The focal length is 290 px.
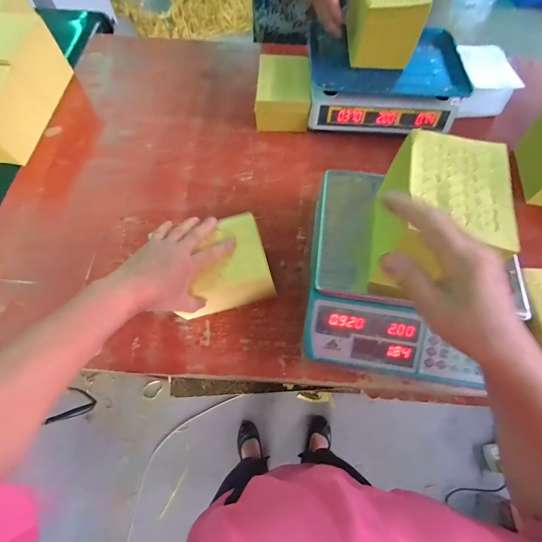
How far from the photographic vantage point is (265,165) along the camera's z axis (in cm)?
63.0

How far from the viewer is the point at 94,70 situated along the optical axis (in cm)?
74.3

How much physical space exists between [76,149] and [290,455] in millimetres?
1213

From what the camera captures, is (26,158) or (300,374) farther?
(26,158)

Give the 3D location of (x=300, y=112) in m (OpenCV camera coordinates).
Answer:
(0.064, -0.347, 0.628)

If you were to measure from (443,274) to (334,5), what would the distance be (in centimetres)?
62.5

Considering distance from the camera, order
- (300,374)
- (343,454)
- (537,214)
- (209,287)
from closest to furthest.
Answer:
1. (209,287)
2. (300,374)
3. (537,214)
4. (343,454)

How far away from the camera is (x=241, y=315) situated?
49.6 centimetres

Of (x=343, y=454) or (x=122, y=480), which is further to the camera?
(x=343, y=454)

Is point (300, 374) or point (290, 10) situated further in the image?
point (290, 10)

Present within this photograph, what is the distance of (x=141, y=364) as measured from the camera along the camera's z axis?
1.510ft

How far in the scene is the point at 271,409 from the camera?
1.263m

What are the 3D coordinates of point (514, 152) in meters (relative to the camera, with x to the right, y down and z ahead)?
(0.550, -0.267, 0.645)

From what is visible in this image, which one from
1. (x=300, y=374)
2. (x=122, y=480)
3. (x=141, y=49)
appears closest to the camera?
(x=300, y=374)

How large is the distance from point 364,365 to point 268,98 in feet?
1.816

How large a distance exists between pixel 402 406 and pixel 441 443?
0.173 m

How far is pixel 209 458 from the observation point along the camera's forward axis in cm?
114.6

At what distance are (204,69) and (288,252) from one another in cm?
61.3

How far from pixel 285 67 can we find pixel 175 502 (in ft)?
4.587

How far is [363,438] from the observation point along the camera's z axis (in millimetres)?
1168

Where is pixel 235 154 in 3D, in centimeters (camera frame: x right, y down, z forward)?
(-8.0, -25.9, 63.5)

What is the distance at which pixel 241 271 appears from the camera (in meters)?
0.416

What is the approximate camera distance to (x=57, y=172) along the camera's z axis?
2.030ft
